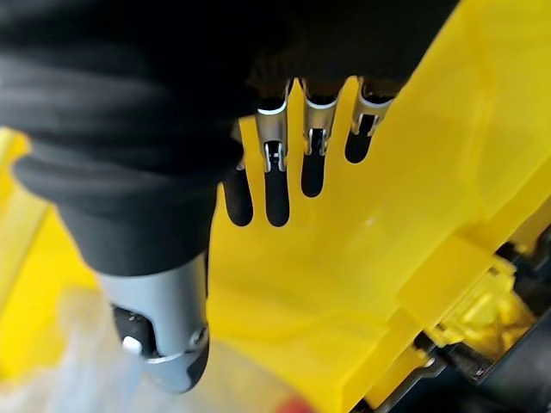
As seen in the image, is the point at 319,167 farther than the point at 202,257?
Yes

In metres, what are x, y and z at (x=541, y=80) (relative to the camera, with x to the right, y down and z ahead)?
(0.207, -0.103, 0.196)

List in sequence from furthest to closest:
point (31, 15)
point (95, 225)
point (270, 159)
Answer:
1. point (270, 159)
2. point (95, 225)
3. point (31, 15)

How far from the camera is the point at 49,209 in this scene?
13.5 centimetres

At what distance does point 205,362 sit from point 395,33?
9.6 centimetres

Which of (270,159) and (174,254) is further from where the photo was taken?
(270,159)

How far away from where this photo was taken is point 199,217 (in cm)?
6.0

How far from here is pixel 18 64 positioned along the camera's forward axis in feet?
0.130

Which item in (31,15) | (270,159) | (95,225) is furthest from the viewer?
(270,159)

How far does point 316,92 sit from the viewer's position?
0.335ft

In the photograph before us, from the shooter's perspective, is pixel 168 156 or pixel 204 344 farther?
pixel 204 344

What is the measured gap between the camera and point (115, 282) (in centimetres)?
6.1

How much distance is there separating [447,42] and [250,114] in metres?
0.177

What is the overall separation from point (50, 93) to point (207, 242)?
1.60 inches

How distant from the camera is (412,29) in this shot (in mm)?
62

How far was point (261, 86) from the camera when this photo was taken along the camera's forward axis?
0.069 meters

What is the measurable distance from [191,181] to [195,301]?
33 mm

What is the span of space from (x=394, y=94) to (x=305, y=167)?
0.178ft

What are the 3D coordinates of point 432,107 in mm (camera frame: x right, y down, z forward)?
(112, -74, 179)

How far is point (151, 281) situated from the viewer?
2.41 inches

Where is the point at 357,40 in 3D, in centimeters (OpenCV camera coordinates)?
(2.2, -4.1, 6.2)

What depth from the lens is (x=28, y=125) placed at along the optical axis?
45mm
